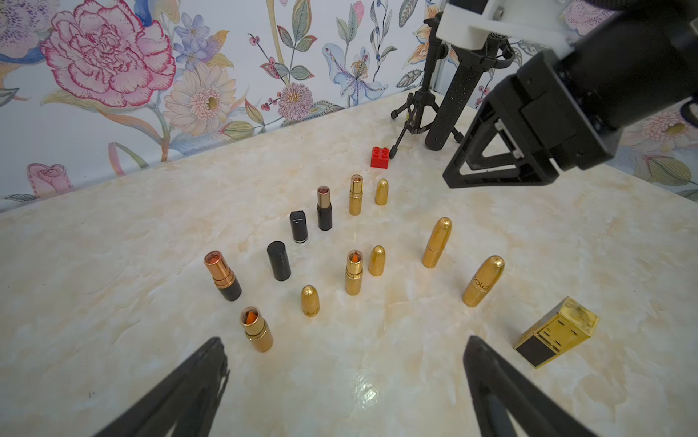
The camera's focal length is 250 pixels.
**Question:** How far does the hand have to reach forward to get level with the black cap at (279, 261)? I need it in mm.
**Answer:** 157 millimeters

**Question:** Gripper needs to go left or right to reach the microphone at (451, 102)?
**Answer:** right

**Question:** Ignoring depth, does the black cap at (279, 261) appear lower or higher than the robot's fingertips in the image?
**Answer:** higher

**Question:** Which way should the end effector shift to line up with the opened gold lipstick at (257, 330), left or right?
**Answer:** left

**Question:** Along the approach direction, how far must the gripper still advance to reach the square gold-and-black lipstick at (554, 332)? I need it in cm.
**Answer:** 8.0 centimeters

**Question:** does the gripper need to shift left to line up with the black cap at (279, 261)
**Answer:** yep

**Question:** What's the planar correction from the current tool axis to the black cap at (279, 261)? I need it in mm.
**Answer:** left 74 millimeters, down 79 millimeters

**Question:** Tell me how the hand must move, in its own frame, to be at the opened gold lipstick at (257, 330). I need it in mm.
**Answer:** left 76 millimeters, down 93 millimeters, forward 84 millimeters

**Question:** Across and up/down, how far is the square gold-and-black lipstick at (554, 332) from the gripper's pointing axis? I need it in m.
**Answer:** right 0.177 meters, down 0.091 meters

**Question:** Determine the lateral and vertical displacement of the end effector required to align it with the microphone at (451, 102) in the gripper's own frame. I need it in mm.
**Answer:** right 185 millimeters, up 55 millimeters

